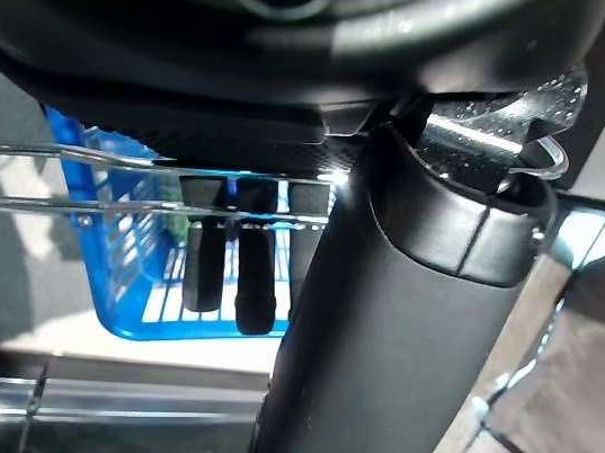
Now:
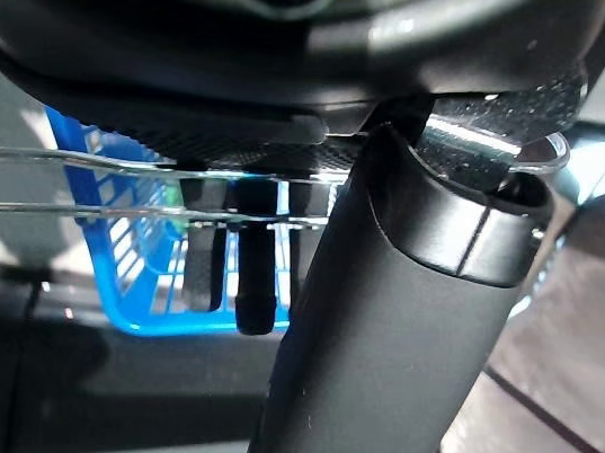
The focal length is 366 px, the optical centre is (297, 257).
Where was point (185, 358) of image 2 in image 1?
[195, 452]
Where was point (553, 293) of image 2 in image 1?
[558, 357]
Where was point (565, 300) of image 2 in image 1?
[570, 364]
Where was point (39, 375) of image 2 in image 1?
out of view
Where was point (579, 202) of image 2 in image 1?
[574, 266]
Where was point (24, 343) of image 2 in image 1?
[22, 448]
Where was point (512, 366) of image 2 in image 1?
[528, 437]
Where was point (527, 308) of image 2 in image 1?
[534, 370]
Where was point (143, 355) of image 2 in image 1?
[151, 451]
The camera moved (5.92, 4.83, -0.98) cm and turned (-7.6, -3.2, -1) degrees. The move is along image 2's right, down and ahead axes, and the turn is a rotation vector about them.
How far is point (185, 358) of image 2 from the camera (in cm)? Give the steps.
Match in image 1: (195, 452)
Lens distortion: small
Corrected for the turn = (195, 452) rotated by (7.6, 3.2, 1) degrees = (219, 390)
Parallax in x = 219 - 185 = 34 px
Pixels from centre = 219 - 297 = -78 px
Depth = (focal length * move right - pixels from centre * move ahead) / parallax = (366 * 5.92 - (-78) * (-0.98)) / 34 = (2166.72 - 76.44) / 34 = 2090.28 / 34 = 61.5 cm
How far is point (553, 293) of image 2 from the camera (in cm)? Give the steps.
Match in image 1: (558, 357)
Lens distortion: small
Corrected for the turn = (558, 357) rotated by (7.6, 3.2, 1) degrees = (581, 314)
Parallax in x = 581 - 553 = 28 px
Pixels from centre = 581 - 297 = 284 px
Depth = (focal length * move right - pixels from centre * move ahead) / parallax = (366 * 5.92 - 284 * (-0.98)) / 28 = (2166.72 - (-278.32)) / 28 = 2445.04 / 28 = 87.3 cm
